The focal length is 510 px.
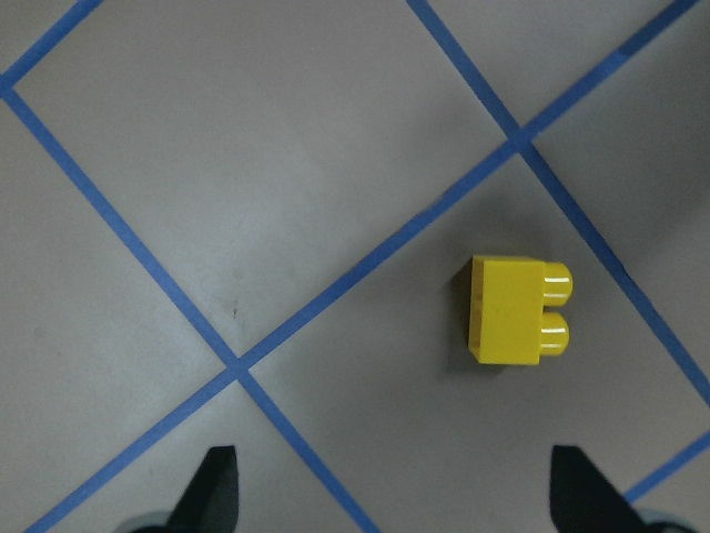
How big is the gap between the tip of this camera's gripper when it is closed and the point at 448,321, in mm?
193

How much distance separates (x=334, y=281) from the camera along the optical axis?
343mm

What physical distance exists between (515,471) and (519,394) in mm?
56

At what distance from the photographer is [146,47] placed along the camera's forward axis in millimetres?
325

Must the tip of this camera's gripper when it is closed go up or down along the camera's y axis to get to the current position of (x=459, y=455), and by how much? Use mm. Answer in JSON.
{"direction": "down", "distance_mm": 73}

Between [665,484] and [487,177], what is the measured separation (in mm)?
249

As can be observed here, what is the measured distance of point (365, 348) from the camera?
0.349m

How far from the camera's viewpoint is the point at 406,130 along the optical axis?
0.329 meters

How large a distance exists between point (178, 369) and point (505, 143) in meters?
0.265

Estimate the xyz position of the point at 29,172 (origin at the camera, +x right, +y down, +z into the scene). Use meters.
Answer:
(-0.215, -0.063, 0.336)

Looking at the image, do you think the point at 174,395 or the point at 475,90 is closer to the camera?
the point at 475,90

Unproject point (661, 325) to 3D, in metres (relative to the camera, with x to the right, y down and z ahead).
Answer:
(0.203, 0.038, 0.343)

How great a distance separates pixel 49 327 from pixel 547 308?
1.104 feet

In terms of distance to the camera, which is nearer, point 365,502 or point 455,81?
point 455,81

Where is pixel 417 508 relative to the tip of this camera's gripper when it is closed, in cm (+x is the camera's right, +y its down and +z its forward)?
(3.0, 11.1, 20.3)

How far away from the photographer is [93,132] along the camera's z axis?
0.332 meters

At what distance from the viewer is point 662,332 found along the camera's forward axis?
1.127 feet

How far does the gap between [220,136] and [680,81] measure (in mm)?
294

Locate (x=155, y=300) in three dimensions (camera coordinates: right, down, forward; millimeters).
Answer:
(-136, 21, 346)

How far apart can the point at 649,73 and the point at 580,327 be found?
167 millimetres

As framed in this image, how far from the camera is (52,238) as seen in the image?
0.342 meters

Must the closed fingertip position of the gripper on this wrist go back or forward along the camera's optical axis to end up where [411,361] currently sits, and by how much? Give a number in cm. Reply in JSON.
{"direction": "forward", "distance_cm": 18.9}

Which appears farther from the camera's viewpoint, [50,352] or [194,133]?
[50,352]

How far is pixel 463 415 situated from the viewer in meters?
0.354

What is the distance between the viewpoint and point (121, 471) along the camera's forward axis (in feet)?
1.191
